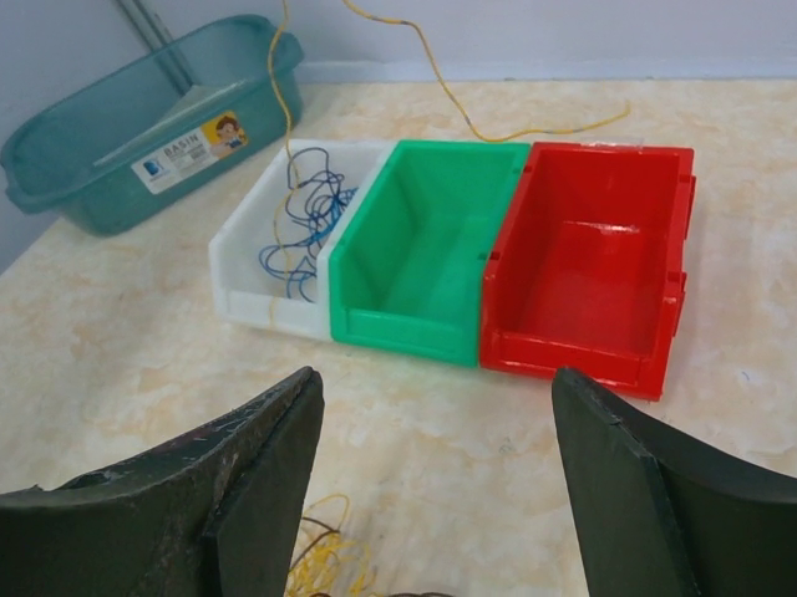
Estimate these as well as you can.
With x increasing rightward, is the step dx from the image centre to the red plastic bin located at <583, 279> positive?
Yes
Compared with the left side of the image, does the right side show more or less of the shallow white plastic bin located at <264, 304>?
Less
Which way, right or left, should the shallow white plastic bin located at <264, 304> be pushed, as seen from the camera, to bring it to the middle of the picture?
Right
